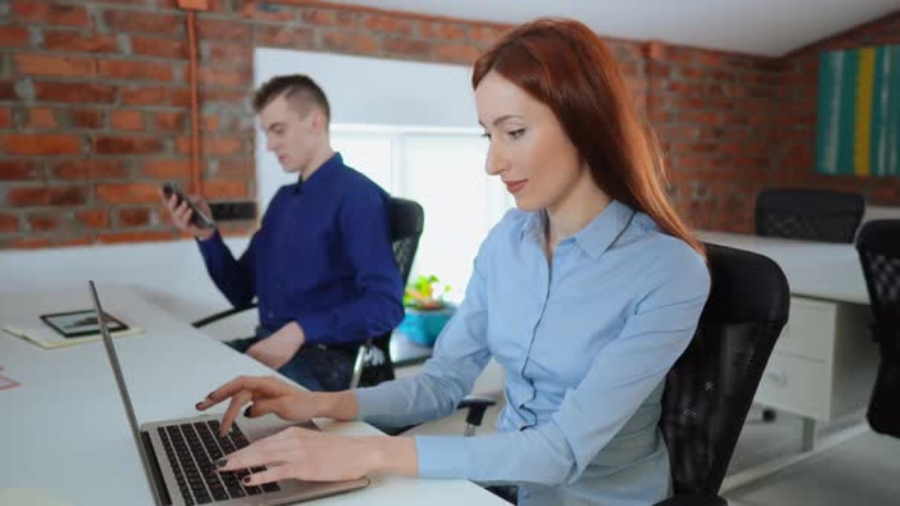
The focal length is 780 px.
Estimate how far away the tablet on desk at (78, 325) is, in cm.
188.7
